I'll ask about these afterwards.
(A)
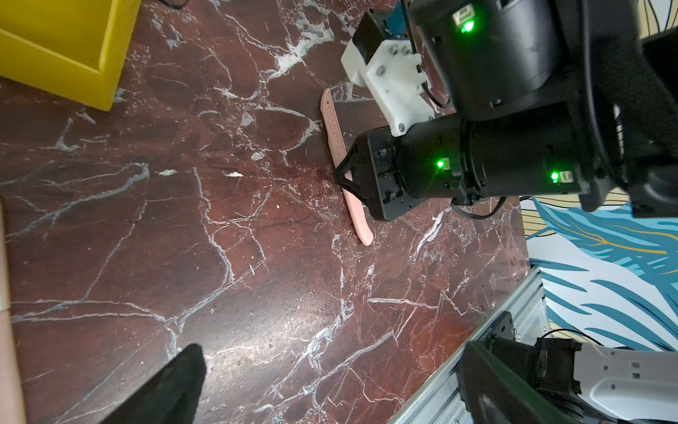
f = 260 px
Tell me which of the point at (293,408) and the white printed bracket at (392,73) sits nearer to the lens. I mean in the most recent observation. white printed bracket at (392,73)
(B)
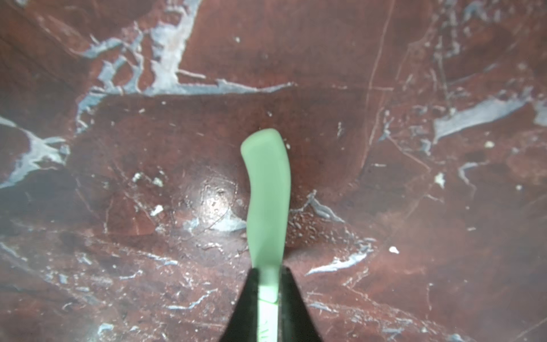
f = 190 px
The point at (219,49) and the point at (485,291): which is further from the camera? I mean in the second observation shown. point at (485,291)
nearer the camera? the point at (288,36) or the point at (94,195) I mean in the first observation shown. point at (94,195)
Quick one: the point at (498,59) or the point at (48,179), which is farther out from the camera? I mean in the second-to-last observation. point at (48,179)
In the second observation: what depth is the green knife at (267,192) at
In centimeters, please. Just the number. 8.8
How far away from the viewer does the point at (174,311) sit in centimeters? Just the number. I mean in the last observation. 12.3
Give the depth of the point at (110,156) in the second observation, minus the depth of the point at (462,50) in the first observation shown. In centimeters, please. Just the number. -2.4
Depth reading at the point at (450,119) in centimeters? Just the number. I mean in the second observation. 7.8
